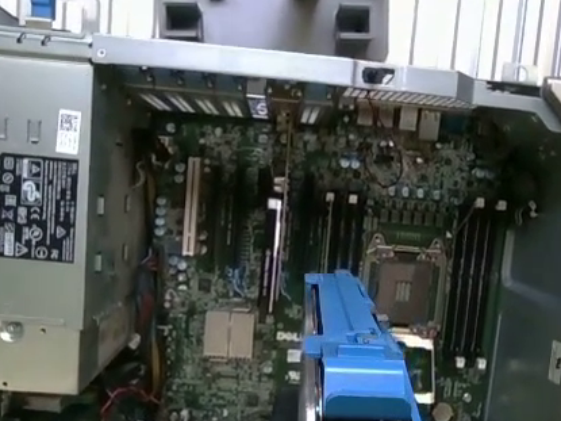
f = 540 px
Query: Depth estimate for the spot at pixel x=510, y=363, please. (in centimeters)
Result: 45.6
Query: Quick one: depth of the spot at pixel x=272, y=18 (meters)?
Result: 0.496
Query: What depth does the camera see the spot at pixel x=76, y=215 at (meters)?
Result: 0.338
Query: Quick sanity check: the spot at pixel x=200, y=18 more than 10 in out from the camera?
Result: yes
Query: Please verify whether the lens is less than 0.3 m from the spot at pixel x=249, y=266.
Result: no
